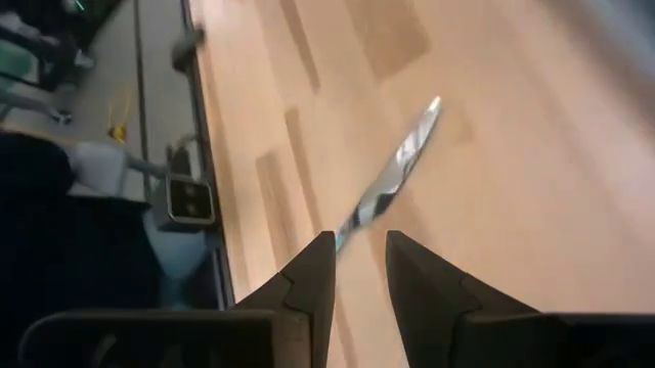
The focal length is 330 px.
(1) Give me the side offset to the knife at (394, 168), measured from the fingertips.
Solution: 0.036 metres right.
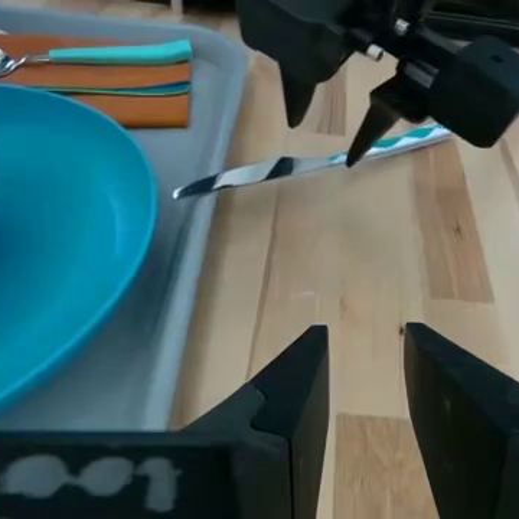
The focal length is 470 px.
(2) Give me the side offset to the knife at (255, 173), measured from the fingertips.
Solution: 0.059 metres left.
